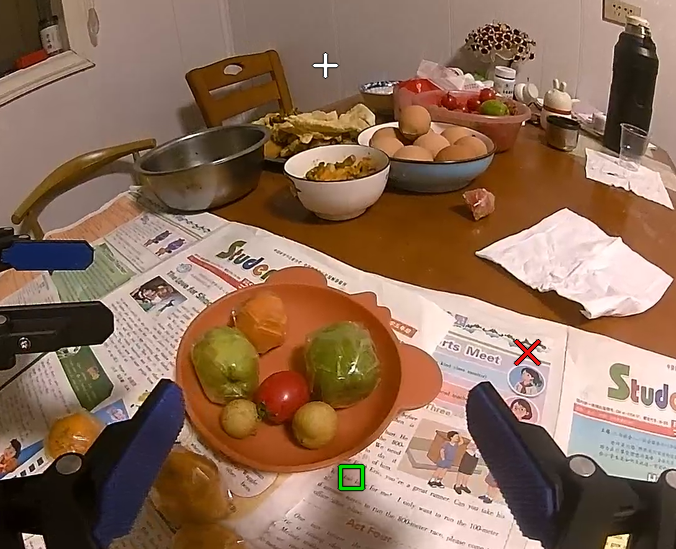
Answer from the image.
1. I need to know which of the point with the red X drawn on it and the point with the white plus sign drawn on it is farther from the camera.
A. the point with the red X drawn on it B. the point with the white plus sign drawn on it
B
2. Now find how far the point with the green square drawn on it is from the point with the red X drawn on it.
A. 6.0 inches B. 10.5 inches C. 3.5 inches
A
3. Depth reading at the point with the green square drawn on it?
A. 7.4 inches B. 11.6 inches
A
